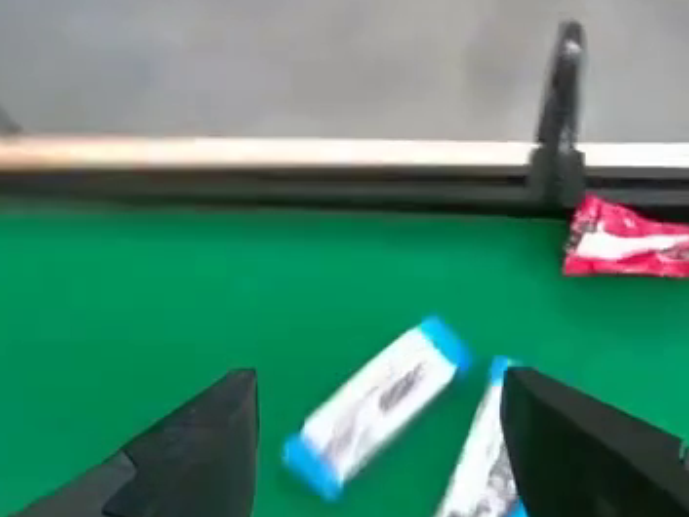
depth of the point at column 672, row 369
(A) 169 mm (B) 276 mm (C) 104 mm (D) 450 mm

(B) 276 mm

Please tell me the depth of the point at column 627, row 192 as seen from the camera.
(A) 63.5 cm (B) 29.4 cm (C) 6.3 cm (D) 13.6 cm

(B) 29.4 cm

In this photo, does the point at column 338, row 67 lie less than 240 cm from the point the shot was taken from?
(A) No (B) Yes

(B) Yes

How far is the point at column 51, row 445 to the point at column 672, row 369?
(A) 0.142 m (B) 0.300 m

(B) 0.300 m

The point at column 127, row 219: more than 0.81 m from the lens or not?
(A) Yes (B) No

(B) No

